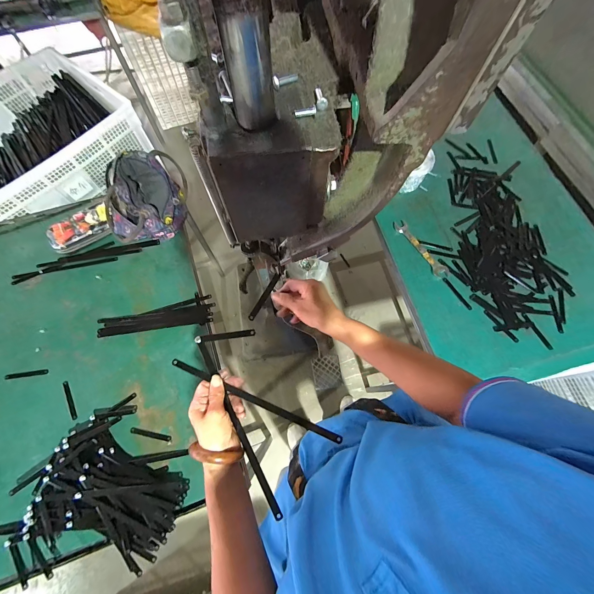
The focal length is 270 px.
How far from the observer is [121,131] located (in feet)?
4.462

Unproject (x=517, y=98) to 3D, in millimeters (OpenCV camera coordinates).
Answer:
(870, -787, 1078)

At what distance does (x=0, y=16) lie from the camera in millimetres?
1326

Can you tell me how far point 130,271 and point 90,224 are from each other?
190mm

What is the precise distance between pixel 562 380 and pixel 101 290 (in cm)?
186.7

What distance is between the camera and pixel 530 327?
0.698 meters

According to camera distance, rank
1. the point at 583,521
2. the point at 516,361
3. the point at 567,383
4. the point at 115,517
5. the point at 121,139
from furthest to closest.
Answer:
1. the point at 121,139
2. the point at 567,383
3. the point at 516,361
4. the point at 115,517
5. the point at 583,521

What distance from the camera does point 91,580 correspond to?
4.079 ft

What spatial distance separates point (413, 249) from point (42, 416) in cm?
106.1

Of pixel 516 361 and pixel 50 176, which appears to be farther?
pixel 50 176

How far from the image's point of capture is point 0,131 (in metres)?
1.488

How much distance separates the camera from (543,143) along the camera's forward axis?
101.1 cm

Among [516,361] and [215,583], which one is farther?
[516,361]

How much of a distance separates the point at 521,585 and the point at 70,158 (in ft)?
5.902

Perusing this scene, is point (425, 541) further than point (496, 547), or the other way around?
point (425, 541)

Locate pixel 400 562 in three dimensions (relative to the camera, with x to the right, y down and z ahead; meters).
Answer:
(0.082, 0.210, 0.215)

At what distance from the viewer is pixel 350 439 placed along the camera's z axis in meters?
0.422

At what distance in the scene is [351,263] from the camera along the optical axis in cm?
167.2

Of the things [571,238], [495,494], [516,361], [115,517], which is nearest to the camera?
[495,494]

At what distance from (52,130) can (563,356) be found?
2321mm

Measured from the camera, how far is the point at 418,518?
0.756 ft

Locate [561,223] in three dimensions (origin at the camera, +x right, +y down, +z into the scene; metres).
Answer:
(0.784, -0.217, 0.808)

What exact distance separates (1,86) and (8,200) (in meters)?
0.777
